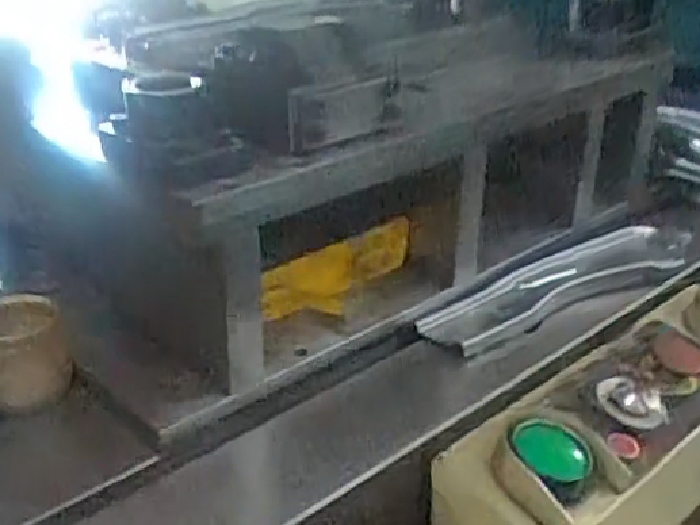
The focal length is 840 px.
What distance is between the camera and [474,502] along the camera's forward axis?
30.69 inches

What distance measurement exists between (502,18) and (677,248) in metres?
0.38

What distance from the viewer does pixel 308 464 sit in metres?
0.78

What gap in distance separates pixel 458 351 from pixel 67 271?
55.4cm

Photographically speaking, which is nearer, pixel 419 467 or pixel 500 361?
pixel 419 467

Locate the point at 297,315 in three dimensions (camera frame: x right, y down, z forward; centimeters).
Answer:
(-5.4, 5.5, 86.9)

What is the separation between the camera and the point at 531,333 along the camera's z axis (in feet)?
3.07

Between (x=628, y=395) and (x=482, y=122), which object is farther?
(x=482, y=122)

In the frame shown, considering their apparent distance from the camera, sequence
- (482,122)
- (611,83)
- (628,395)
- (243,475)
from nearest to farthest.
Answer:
1. (243,475)
2. (628,395)
3. (482,122)
4. (611,83)

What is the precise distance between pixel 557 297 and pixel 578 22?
0.46 metres

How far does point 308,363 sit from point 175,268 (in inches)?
13.07

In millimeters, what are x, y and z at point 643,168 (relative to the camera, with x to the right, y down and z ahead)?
(408, -131, 1200)

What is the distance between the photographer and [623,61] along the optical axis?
3.746 ft

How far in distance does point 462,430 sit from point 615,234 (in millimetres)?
484

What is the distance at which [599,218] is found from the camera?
1152mm

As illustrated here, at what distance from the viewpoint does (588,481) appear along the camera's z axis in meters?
0.77

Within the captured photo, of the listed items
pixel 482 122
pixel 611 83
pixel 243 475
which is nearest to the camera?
pixel 243 475

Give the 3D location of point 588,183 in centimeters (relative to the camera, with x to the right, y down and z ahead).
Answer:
(30.4, -10.1, 109.7)

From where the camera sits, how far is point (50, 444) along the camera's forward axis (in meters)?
0.82

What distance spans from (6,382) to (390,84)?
46.8 cm

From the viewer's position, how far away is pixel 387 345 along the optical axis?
2.910 feet

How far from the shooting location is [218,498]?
733mm
